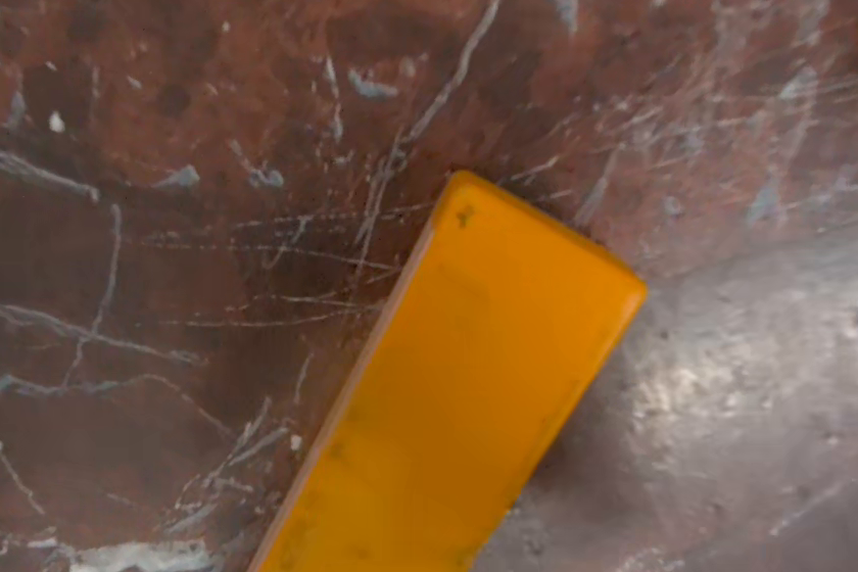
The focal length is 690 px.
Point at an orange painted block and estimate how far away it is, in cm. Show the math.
Pixel: (511, 308)
Endpoints: (331, 414), (507, 508)
Size in the image = √((507 − 331)² + (508 − 414)²) = 200 px
Real size ≈ 2.9 cm
Depth = focal length × real size ÷ size in the image = 690 × 2.9 ÷ 200 = 10.0 cm
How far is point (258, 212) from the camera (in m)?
0.108
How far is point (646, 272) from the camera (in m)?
0.104
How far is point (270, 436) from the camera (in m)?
0.119
